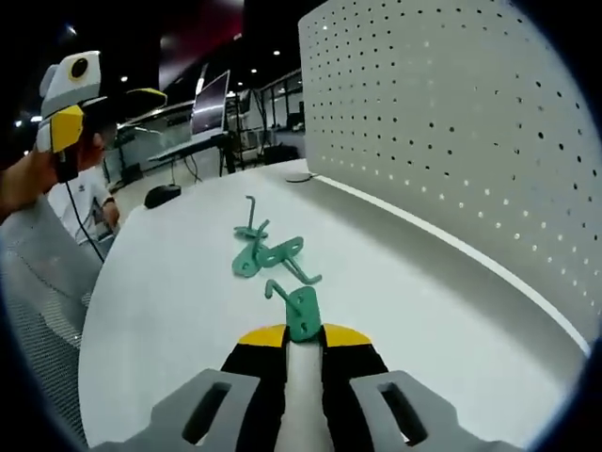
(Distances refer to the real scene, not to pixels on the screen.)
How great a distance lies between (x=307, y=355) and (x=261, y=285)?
7.3 cm

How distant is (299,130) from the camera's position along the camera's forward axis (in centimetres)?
243.1

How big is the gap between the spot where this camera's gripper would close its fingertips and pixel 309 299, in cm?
1.3

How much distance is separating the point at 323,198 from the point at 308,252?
0.458 feet

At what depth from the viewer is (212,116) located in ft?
1.972

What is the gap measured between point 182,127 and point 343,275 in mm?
6268

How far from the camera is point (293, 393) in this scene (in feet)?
0.276

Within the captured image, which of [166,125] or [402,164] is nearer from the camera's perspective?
[402,164]

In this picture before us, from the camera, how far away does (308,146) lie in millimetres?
382

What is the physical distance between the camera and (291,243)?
0.574ft

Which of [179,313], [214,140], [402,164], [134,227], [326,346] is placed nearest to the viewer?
[326,346]

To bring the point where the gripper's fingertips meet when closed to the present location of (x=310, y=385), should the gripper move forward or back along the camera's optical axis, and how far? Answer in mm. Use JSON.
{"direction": "back", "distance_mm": 40}

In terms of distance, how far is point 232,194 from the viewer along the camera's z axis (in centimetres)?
35.8

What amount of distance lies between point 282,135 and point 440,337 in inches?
111.96

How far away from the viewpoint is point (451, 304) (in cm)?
12.1

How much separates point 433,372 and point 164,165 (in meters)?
6.292

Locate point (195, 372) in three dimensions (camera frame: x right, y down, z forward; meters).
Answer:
(-0.070, 0.089, 0.090)

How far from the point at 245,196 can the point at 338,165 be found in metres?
0.172

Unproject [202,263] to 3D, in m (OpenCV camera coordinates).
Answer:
(-0.105, 0.031, 0.186)

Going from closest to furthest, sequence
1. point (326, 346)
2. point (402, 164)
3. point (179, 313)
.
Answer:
point (326, 346) < point (179, 313) < point (402, 164)

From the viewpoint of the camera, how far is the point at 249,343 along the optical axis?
0.078m

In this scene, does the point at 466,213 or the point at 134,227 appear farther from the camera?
the point at 134,227

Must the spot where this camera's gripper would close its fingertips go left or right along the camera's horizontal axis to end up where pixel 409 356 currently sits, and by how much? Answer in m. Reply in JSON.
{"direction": "right", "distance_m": 0.055}

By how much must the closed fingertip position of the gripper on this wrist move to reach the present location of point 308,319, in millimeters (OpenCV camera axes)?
(-9, 2, -4)

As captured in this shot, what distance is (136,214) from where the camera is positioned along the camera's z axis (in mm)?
335

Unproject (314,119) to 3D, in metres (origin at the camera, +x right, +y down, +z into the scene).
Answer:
(0.020, -0.216, 0.333)

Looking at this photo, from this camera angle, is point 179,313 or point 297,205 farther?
point 297,205
